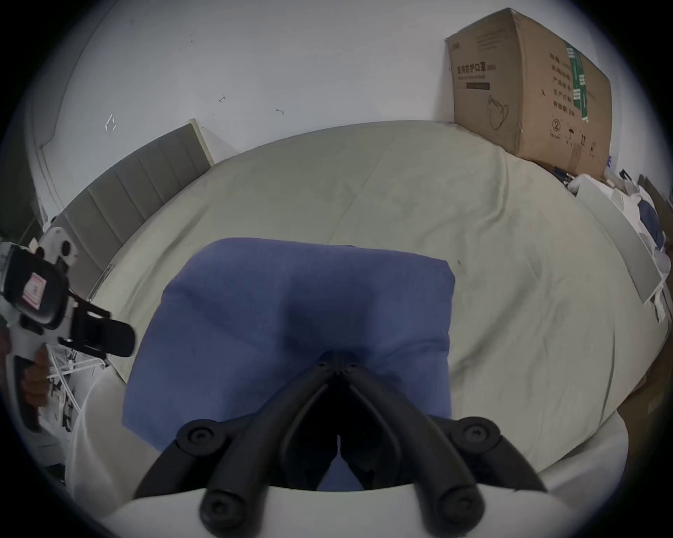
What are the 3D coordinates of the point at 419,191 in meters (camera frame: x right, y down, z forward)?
(0.117, -0.110, 0.255)

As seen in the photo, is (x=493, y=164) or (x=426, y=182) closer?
(x=426, y=182)

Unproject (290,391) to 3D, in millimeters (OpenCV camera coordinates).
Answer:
(-18, 49, 69)

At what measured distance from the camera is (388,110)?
0.791 metres

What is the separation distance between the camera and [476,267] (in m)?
0.154

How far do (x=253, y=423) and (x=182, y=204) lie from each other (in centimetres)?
76.4

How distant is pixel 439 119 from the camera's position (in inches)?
30.16

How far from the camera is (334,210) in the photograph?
0.257 m

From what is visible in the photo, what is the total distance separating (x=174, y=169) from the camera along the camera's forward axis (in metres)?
0.784

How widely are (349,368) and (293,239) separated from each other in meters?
0.176

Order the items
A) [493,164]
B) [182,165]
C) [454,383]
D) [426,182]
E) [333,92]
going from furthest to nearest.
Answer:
[182,165] → [333,92] → [493,164] → [426,182] → [454,383]

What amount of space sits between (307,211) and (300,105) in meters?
0.982

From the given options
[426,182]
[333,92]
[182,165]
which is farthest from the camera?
[182,165]

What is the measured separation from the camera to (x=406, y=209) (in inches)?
9.01

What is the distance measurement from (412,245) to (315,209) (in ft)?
0.473

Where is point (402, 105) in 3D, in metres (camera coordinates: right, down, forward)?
(0.338, -0.838, 0.756)

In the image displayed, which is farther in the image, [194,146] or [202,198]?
[194,146]

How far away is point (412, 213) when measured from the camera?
22.3cm

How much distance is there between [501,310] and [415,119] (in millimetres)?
1098

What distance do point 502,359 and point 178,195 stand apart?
3.865 ft

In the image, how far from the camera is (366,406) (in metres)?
0.063

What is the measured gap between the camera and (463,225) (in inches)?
7.62

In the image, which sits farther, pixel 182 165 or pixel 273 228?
pixel 182 165
